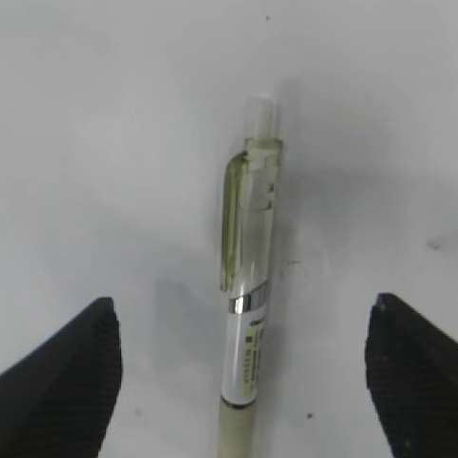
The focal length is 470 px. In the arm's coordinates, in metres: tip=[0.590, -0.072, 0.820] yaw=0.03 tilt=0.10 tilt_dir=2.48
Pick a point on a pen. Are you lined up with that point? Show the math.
Pen: pixel (253, 172)
Where the gripper would land: (244, 274)
Offset right in the image ~ 0.002 m
Offset up in the image ~ 0.031 m
Image right, in the arm's axes = (cos(yaw), sin(yaw)) = (cos(0.03), sin(0.03)) = (1.000, 0.030)
Image up, in the arm's axes = (-sin(yaw), cos(yaw)) = (-0.030, 1.000)
Move = offset right * image right + offset up * image up = 0.002 * (1.000, 0.030) + 0.031 * (-0.030, 1.000) = (0.001, 0.031) m
Goal = tip + move = (0.590, -0.072) + (0.001, 0.031) = (0.591, -0.041) m
Length of the move = sqrt(0.001**2 + 0.031**2) = 0.031 m
Lined up (within 0.02 m)? 0.031 >= 0.02, so no
